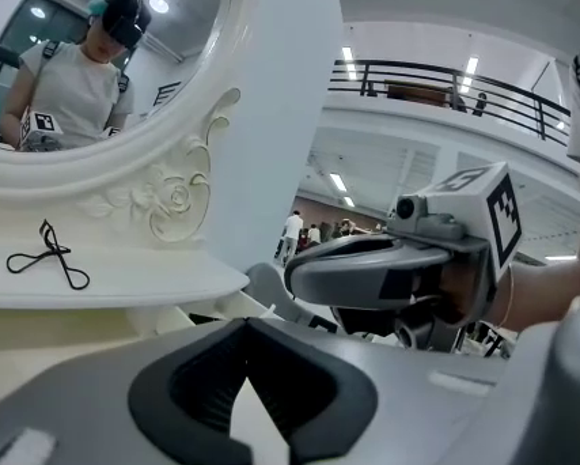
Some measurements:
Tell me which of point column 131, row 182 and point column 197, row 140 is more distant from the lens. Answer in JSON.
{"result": "point column 197, row 140"}

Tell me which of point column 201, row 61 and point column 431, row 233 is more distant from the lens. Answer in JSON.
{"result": "point column 201, row 61"}

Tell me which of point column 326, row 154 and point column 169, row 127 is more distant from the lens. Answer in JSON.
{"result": "point column 326, row 154"}

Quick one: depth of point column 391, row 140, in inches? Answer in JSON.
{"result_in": 103.0}

